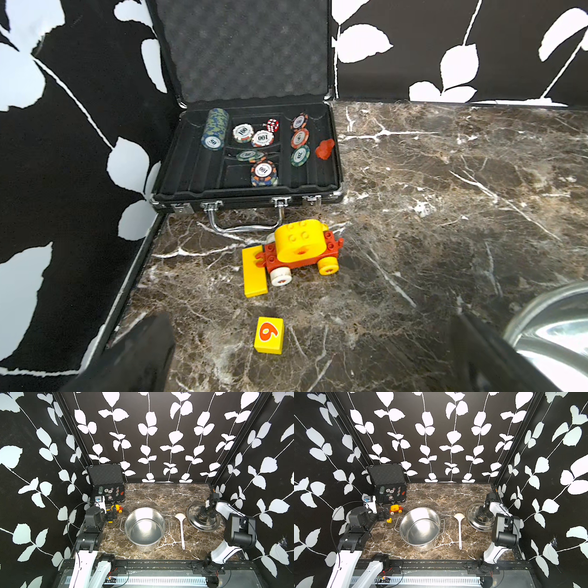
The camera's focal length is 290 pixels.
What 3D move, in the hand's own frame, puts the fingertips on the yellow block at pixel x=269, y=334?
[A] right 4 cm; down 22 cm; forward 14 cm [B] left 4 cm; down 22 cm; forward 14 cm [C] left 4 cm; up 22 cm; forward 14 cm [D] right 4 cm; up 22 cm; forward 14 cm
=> B
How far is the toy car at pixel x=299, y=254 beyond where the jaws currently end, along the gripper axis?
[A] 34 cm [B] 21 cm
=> B
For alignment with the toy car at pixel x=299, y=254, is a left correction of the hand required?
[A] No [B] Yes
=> B
